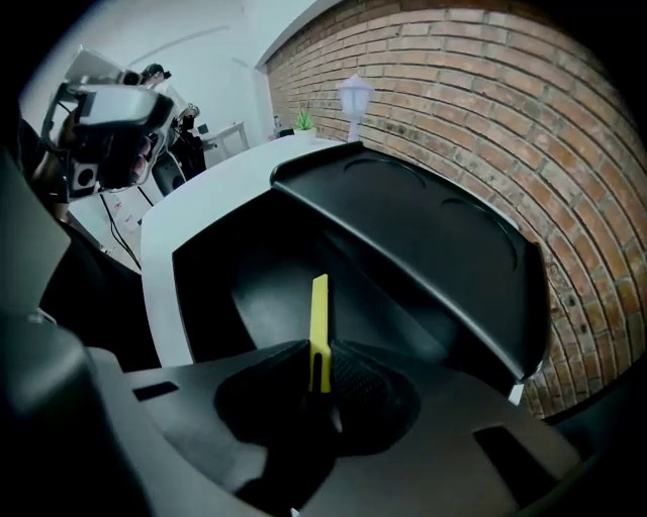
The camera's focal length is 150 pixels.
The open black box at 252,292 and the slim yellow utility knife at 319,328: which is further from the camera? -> The open black box.
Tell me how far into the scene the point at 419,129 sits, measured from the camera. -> Around 37.9 cm.
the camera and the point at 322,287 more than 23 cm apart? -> No.
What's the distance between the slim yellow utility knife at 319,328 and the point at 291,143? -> Around 53.4 cm.
